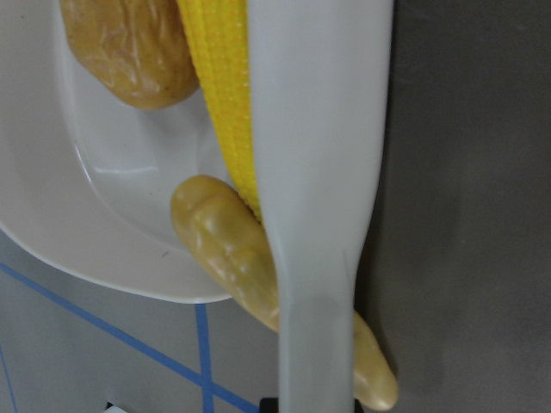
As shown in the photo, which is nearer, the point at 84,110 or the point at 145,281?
the point at 145,281

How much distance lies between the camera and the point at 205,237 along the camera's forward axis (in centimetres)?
16.9

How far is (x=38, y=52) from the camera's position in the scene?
24.4 centimetres

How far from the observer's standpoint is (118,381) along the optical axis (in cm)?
34.9

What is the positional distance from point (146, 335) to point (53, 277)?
0.136 m

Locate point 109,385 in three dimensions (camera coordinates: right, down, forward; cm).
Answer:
(-15.1, 16.3, 36.0)

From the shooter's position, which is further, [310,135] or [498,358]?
[498,358]

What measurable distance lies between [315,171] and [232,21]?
0.060 meters

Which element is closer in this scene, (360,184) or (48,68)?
(360,184)

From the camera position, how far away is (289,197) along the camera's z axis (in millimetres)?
129

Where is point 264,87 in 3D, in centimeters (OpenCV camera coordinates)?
(-0.4, -3.8, 12.7)

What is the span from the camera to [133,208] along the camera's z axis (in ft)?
0.812

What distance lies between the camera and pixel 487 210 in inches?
5.61

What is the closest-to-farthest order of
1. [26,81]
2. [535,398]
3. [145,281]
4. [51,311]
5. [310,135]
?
[310,135] → [535,398] → [145,281] → [26,81] → [51,311]

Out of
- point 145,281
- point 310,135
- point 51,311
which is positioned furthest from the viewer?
point 51,311

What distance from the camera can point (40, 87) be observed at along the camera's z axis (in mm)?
248

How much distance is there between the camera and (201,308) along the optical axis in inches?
10.04

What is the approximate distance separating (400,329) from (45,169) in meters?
0.225

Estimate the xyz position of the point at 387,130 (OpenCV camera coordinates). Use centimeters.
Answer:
(4.3, -2.9, 15.5)

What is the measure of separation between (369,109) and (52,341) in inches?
16.73

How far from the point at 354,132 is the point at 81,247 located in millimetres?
180

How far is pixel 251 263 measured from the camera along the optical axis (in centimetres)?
16.2

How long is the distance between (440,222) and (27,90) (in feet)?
0.807
